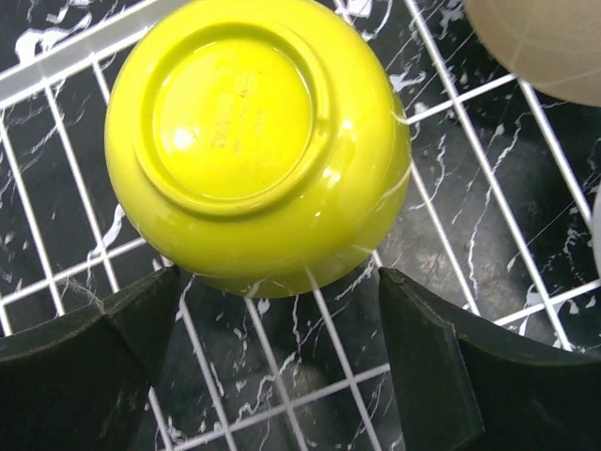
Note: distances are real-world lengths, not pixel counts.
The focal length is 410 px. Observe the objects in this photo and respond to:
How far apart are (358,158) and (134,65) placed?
0.248 ft

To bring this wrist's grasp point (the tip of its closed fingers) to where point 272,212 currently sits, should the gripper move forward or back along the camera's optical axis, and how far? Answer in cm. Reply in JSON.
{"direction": "back", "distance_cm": 3.5}

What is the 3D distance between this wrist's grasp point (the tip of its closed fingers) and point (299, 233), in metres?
0.038

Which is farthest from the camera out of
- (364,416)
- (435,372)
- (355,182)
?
(364,416)

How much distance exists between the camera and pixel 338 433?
7.77 inches

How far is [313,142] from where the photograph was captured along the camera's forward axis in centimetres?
10.9

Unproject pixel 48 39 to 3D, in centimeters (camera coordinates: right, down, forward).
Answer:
(-14.6, -10.7, 23.3)

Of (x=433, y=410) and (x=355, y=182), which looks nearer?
(x=433, y=410)

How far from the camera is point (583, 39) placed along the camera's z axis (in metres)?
0.131

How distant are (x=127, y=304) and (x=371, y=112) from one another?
0.084m

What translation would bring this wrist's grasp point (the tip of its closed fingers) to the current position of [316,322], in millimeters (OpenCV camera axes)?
(17, 29, 54)

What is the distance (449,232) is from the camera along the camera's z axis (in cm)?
19.9

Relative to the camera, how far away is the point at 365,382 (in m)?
0.198

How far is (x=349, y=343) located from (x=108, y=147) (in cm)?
13.9

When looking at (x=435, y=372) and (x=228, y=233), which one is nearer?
(x=435, y=372)

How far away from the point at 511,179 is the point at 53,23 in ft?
0.871

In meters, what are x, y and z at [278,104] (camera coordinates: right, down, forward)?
(-0.006, -0.034, 0.116)

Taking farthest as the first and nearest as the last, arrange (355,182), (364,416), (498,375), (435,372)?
(364,416) > (355,182) > (435,372) > (498,375)

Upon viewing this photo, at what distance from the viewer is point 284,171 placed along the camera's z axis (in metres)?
0.113

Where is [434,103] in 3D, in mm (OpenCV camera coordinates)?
(67, -61, 204)

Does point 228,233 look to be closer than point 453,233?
Yes

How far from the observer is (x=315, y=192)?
114mm

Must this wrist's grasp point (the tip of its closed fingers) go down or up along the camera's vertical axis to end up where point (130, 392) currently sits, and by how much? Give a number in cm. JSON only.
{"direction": "down", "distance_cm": 2.4}

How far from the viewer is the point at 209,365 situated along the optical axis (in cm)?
20.7

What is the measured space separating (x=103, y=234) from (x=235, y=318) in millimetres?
86

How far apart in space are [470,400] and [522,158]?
160 millimetres

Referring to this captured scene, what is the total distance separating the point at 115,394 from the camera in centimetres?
9.6
